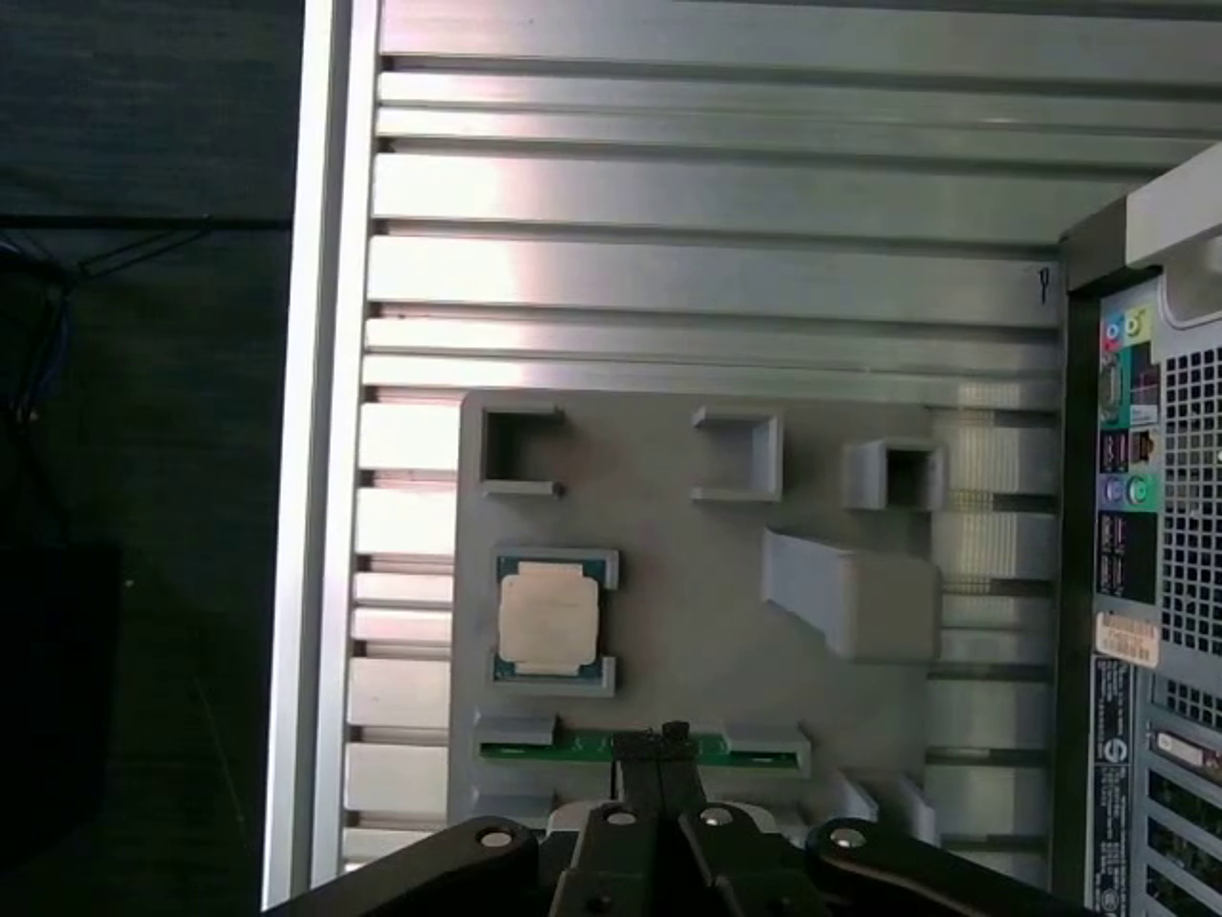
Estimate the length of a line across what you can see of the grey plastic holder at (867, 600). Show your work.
Actual size ≈ 2.9 cm
Edges: (839, 654), (858, 551)
Size in pixels = √((858 − 839)² + (654 − 551)²) = 105 px
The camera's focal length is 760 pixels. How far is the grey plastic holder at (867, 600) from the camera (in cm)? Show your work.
Depth = focal length × actual size / size in pixels = 760 × 2.9 / 105 = 21.0 cm
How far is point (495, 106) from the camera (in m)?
0.363
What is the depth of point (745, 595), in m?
0.347
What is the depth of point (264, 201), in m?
1.241
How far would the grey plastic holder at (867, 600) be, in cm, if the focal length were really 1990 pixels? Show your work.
Depth = focal length × actual size / size in pixels = 1990 × 2.9 / 105 = 55.0 cm
